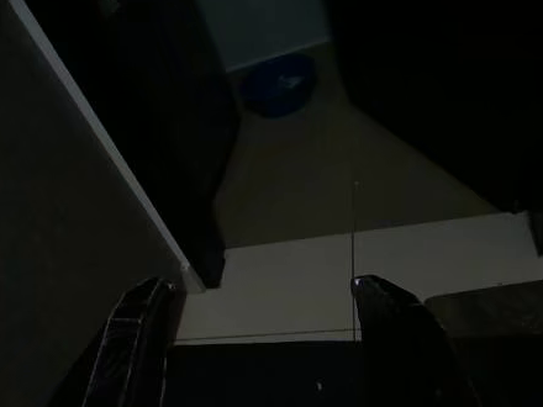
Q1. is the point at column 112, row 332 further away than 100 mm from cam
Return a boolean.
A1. False

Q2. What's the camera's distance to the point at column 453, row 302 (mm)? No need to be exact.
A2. The camera is 938 mm from the point at column 453, row 302.

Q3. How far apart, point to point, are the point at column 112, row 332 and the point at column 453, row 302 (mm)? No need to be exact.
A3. They're about 947 mm apart.

